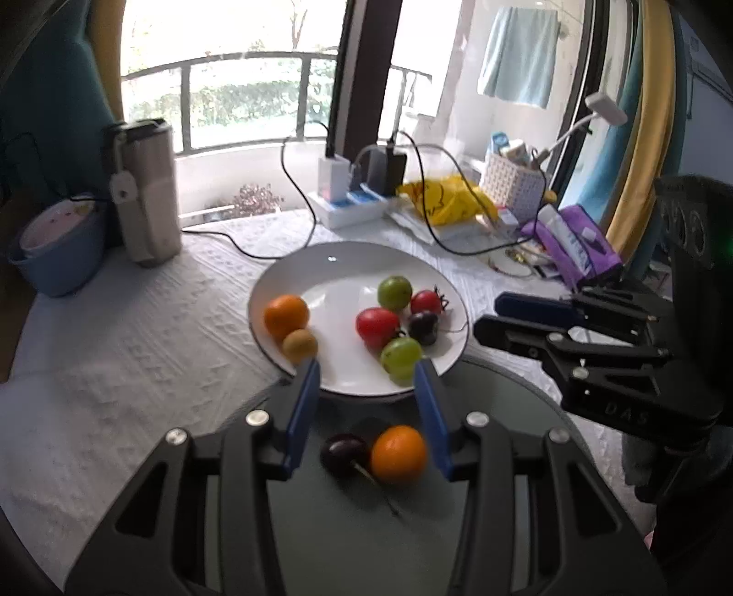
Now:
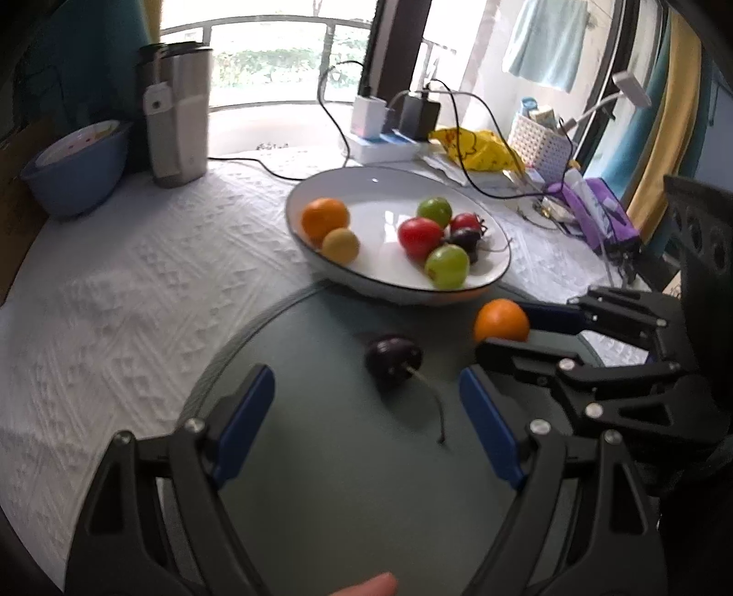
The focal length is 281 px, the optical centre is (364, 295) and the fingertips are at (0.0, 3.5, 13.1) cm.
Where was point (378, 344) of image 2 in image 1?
[330, 445]
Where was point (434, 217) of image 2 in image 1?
[393, 299]
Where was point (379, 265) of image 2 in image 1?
[338, 360]
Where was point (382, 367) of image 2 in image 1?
[335, 464]
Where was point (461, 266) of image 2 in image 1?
[412, 359]
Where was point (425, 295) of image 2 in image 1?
[372, 400]
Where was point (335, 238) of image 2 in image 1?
[292, 342]
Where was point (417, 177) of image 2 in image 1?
[379, 249]
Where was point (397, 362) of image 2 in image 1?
[347, 461]
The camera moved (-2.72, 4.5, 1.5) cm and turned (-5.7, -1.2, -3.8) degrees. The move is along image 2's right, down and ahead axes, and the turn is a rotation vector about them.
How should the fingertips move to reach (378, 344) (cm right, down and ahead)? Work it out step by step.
Same point in image 1: (330, 445)
Lens distortion: too large to triangulate
Depth ≈ 13.1 cm
Right of the camera = (x − centre x) × depth / focal length = (378 − 364) × 13.1 / 281 = 0.7 cm
Down from the camera = (y − centre y) × depth / focal length = (344 − 295) × 13.1 / 281 = 2.3 cm
From the fingertips = (right, down, depth) − fingertips = (0.7, 2.3, 13.1) − (0.0, 3.5, 13.1) = (0.7, -1.2, 0.0) cm
Between the fingers? maybe
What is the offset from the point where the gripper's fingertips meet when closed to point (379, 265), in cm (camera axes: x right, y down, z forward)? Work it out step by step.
Same point in image 1: (338, 360)
Lens distortion: small
Corrected for the turn = (338, 360) rotated by (5.7, 1.2, 3.8) degrees = (341, 329)
Disparity in y = 329 − 265 = 64 px
Pixels from centre = 329 − 295 = 34 px
Depth = (focal length × move down − pixels from centre × move ahead) / disparity = (281 × 4.5 − 34 × 1.5) / 64 = (1264.5 − 51) / 64 = 1213.5 / 64 = 19.0 cm
Right of the camera = (x − centre x) × depth / focal length = (379 − 364) × 19.0 / 281 = 1.0 cm
Down from the camera = (y − centre y) × depth / focal length = (265 − 295) × 19.0 / 281 = -2.0 cm
From the fingertips = (right, down, depth) − fingertips = (1.0, -2.0, 19.0) − (0.0, 3.5, 13.1) = (1.0, -5.5, 5.9) cm
Between the fingers? no
